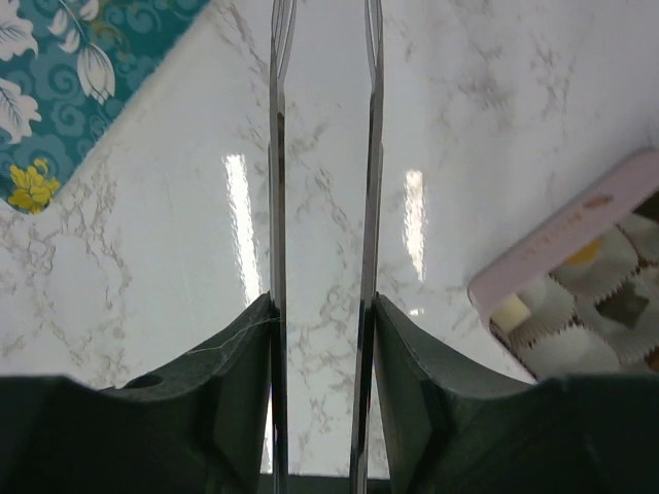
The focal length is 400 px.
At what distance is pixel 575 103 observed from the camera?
294mm

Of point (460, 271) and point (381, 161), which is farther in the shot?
point (460, 271)

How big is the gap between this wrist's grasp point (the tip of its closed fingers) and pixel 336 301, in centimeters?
21.4

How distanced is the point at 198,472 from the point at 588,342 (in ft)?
1.103

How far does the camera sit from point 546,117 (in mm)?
299

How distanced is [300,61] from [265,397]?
10.37 inches

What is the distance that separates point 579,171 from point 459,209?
93 millimetres

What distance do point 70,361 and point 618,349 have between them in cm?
50.8

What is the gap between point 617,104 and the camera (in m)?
0.292

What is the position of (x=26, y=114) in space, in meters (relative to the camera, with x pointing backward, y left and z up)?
(-0.335, 0.254, 0.112)

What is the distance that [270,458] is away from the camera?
0.417m

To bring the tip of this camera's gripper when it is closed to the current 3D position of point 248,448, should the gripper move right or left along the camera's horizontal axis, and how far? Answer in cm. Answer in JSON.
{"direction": "left", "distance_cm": 1.7}

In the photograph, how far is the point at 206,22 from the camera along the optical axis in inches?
11.96

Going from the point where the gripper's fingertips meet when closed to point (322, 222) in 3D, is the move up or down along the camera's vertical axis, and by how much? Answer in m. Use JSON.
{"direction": "up", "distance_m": 0.042}

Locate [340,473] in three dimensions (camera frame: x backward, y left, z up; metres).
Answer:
(-0.420, -0.013, -0.237)

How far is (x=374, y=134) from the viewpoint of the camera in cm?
31.4

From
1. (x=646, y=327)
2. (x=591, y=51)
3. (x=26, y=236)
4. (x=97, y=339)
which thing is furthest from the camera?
(x=97, y=339)

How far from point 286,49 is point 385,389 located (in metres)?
0.268

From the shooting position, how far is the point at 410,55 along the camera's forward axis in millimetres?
296

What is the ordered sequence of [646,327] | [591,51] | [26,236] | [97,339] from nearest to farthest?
[591,51]
[646,327]
[26,236]
[97,339]

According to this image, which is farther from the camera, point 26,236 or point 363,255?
point 26,236

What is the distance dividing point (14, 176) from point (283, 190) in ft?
0.794

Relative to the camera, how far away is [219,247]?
0.357 metres

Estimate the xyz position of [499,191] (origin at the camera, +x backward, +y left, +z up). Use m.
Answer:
(-0.318, -0.137, 0.045)

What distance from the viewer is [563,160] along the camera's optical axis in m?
0.306

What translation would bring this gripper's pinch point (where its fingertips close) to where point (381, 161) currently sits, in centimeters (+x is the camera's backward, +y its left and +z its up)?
(-17.1, -4.5, 9.0)
